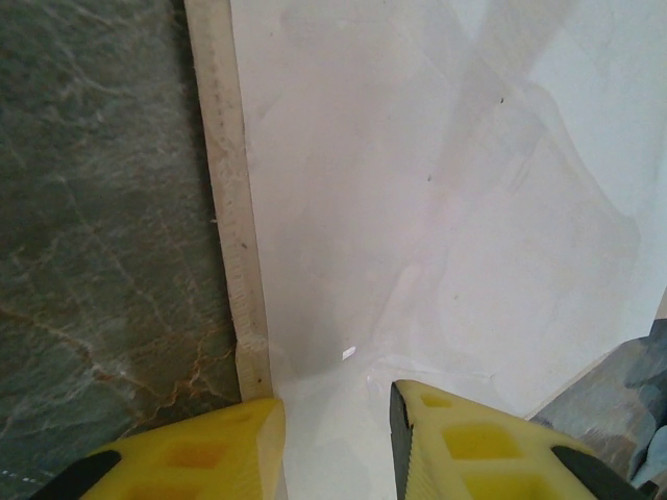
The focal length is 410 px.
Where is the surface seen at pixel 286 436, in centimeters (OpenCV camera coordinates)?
(-1.0, 4.4, 9.6)

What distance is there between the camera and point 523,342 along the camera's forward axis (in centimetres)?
14.8

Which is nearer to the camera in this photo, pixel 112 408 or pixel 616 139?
pixel 112 408

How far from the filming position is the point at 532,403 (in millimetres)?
173

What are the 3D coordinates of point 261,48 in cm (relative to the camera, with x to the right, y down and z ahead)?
(-1.0, -3.2, 6.3)

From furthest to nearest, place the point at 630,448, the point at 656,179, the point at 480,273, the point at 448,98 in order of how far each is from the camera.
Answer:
1. the point at 630,448
2. the point at 656,179
3. the point at 480,273
4. the point at 448,98

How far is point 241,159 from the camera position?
0.222ft

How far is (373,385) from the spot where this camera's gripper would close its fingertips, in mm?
18

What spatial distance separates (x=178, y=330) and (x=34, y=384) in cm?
2.2

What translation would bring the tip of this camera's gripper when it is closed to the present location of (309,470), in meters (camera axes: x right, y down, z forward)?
(-0.006, 0.022, 0.011)

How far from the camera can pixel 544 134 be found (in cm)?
11.4

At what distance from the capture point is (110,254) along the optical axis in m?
0.06

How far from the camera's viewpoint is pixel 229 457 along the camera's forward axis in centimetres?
6.3

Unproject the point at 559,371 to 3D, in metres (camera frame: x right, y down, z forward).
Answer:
(0.101, 0.053, 0.177)

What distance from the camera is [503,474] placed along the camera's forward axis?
0.188 ft

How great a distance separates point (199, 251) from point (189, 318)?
0.01 meters

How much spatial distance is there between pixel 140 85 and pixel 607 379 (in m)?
0.27

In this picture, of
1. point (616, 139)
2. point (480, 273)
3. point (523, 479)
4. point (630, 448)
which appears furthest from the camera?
point (630, 448)

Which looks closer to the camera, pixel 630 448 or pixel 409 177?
pixel 409 177

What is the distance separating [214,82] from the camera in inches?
2.43

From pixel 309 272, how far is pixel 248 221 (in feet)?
0.06

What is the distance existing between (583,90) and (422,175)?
0.07 meters

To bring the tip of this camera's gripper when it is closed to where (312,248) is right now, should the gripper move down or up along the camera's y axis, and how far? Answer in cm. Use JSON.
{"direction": "up", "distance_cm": 3.5}

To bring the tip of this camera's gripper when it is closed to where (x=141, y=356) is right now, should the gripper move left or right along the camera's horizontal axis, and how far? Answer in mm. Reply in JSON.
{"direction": "left", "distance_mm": 34}

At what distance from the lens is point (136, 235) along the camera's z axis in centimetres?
6.5

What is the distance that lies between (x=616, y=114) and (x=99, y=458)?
16.8cm

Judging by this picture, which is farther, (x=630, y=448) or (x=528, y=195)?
(x=630, y=448)
